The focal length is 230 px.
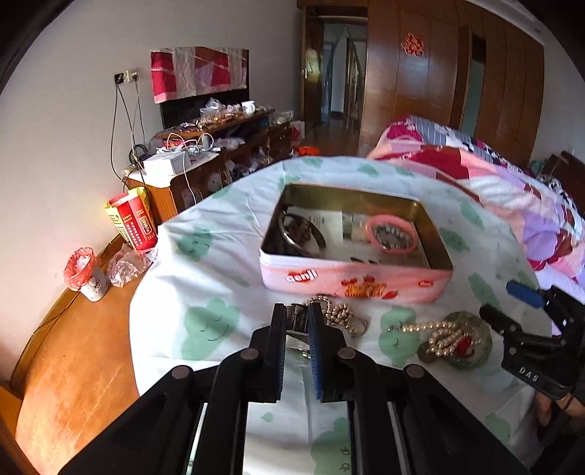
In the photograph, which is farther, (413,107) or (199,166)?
(413,107)

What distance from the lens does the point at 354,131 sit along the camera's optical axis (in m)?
3.449

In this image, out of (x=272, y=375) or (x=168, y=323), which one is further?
(x=168, y=323)

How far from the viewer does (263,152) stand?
5.505ft

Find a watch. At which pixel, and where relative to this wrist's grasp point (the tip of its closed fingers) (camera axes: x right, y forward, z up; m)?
[297, 322], offset (0.002, -0.006, -0.006)

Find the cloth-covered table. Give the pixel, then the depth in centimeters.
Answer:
(205,292), 20.2 centimeters

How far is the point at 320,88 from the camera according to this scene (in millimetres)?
3094

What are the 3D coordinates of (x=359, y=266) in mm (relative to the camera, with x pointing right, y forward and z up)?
(57, 191, -13)

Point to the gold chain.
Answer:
[343, 316]

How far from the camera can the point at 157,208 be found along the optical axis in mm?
1086

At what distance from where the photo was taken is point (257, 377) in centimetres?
6.8

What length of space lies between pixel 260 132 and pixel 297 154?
0.674m

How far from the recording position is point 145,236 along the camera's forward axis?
1058mm

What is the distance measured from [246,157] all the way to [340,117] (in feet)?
12.106

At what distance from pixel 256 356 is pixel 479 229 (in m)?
0.431

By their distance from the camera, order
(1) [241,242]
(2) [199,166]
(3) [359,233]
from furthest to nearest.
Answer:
(2) [199,166] → (3) [359,233] → (1) [241,242]

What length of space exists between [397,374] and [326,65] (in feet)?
15.044

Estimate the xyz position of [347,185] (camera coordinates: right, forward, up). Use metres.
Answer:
(0.098, 0.396, 0.123)

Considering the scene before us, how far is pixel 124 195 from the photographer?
3.240 ft

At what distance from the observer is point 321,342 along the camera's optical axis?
0.087m
